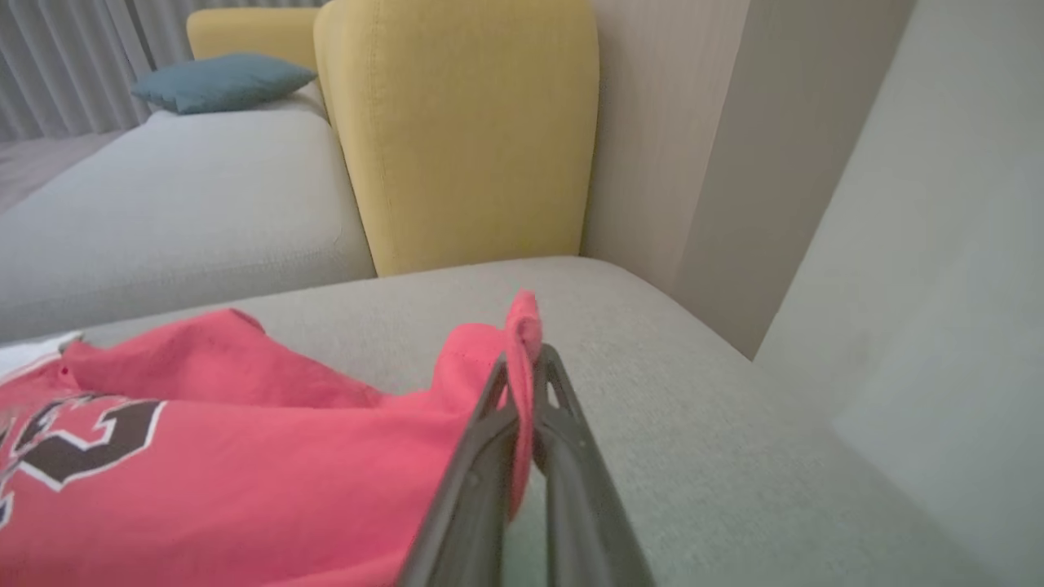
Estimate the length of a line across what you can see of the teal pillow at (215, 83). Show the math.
Real size ≈ 60.7 cm
Edge pixels: (132, 93), (315, 73)
Size in pixels = √((315 − 132)² + (93 − 73)²) = 184 px
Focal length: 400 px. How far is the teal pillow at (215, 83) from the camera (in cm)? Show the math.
Depth = focal length × real size ÷ size in pixels = 400 × 60.7 ÷ 184 = 132.0 cm
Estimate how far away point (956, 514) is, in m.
0.443
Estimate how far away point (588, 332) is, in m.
0.352
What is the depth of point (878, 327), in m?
0.506
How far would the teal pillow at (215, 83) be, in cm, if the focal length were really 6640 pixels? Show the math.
Depth = focal length × real size ÷ size in pixels = 6640 × 60.7 ÷ 184 = 2190.5 cm
